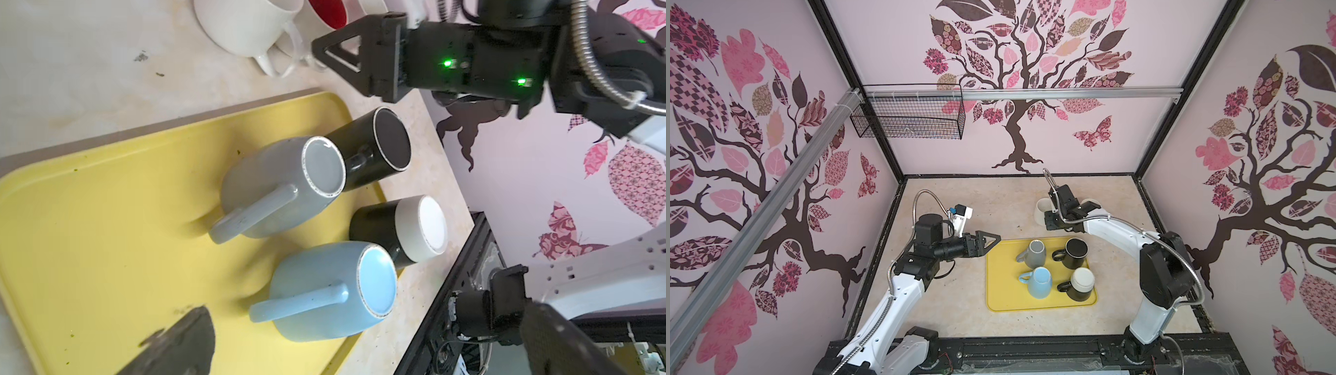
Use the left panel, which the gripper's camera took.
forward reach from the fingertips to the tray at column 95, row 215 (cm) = 13
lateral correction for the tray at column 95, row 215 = left
